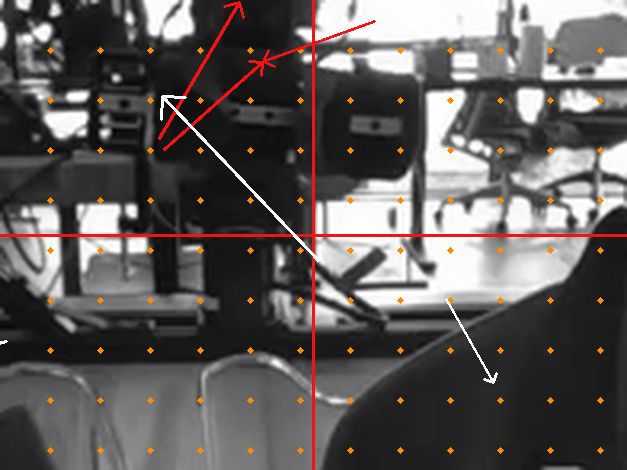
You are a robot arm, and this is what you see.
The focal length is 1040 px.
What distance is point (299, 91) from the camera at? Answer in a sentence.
The distance between the camera and point (299, 91) comes out to 23.7 in.
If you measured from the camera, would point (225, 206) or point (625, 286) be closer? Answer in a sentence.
Comparing how far point (225, 206) and point (625, 286) are from the camera, the nearer is point (625, 286).
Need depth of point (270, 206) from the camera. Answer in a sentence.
The depth of point (270, 206) is 29.1 in.
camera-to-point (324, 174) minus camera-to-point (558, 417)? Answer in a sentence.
The depth of point (324, 174) exceeds that of point (558, 417) by 6.9 in.
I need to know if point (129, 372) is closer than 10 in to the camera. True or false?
False.
